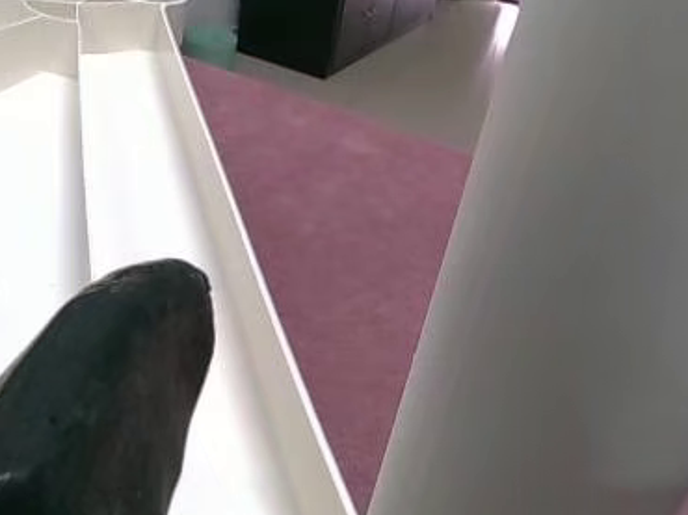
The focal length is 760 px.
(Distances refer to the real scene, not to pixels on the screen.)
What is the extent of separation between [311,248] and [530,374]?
0.318 metres

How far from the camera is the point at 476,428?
0.075m

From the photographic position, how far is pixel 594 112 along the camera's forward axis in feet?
0.202

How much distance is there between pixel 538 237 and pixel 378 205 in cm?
38.3

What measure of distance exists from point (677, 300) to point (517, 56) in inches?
1.03

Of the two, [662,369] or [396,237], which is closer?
[662,369]

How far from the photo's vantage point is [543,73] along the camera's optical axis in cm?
6.5

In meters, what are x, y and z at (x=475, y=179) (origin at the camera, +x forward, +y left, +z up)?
(0.076, -0.014, 0.008)

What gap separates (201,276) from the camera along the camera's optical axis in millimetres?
100

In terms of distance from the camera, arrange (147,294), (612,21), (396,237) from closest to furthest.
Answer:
(612,21)
(147,294)
(396,237)

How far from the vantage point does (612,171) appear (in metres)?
0.062

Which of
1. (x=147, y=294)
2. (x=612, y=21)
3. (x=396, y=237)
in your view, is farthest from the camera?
(x=396, y=237)

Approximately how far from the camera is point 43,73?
0.451 meters

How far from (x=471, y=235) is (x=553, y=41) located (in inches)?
0.81

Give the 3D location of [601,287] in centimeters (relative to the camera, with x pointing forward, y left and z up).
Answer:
(6.5, -2.3, -0.3)

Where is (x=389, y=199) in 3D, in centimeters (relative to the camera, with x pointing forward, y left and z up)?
(45.7, -2.9, 3.6)

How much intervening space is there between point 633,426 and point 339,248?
325mm

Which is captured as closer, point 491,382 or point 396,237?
point 491,382

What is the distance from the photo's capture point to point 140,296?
83 mm

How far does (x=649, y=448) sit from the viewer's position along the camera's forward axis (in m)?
0.073

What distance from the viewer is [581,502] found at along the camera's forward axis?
0.076m

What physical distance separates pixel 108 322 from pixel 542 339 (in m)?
0.042

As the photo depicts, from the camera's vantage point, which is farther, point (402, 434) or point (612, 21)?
point (402, 434)
